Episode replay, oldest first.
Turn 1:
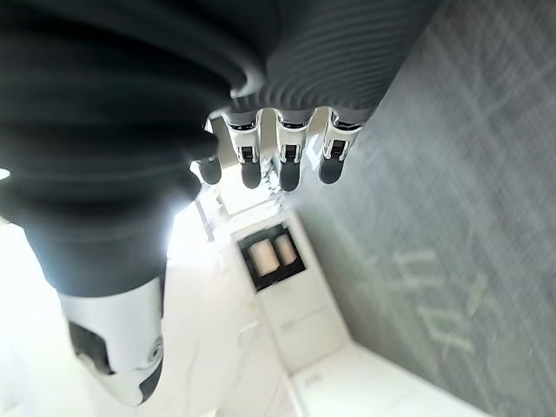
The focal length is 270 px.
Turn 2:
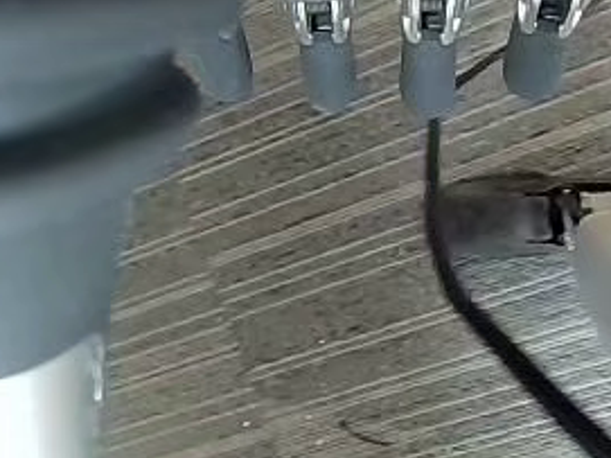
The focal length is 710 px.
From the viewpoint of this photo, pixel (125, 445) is 69 centimetres away.
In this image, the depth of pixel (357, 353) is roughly 61 centimetres.
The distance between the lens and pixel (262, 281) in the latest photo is 62 centimetres.
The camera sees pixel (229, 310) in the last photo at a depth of 63 centimetres.
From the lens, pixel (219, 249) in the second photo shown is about 63 centimetres away.
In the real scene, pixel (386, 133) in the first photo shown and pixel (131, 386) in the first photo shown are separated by 123 centimetres, point to point.
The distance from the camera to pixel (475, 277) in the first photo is 94 centimetres.
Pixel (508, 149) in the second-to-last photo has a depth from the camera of 69 centimetres.
